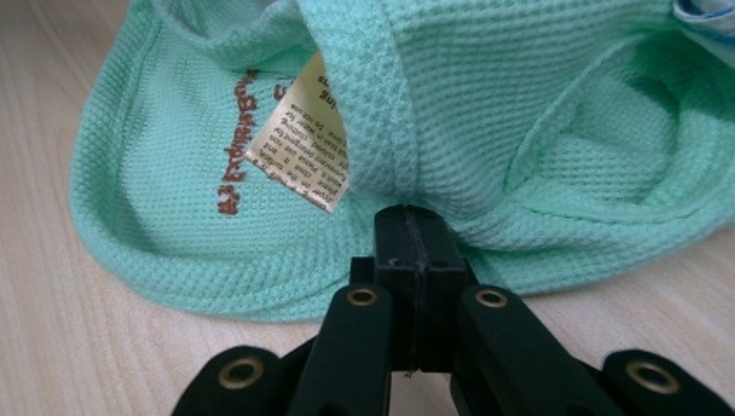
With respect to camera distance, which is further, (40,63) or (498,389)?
(40,63)

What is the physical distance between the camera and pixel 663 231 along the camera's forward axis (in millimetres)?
86

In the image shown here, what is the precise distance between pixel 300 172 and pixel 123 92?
4.12 inches

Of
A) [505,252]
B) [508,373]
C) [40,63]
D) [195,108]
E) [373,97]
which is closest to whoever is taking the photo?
[508,373]

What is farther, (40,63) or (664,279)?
(40,63)

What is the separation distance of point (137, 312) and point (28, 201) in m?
0.071

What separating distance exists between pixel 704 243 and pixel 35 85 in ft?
0.827

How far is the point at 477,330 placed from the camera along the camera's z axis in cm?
5.9

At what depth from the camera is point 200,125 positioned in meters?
0.135

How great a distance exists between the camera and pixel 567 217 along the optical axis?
3.61 inches

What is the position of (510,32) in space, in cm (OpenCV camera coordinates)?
(2.9, -3.5, 7.4)

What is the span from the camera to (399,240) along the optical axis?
81mm

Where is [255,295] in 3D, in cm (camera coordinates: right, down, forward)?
(-2.7, 2.2, 9.3)

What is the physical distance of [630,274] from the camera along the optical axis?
0.293 ft

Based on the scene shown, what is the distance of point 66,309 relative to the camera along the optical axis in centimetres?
12.3

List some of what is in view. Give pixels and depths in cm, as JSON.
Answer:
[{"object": "sewn-in care label", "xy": [299, 137], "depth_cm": 10.9}, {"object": "green hem", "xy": [368, 111], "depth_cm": 7.4}]

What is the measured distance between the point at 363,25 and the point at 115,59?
0.492 feet

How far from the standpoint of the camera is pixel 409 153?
7.8 cm
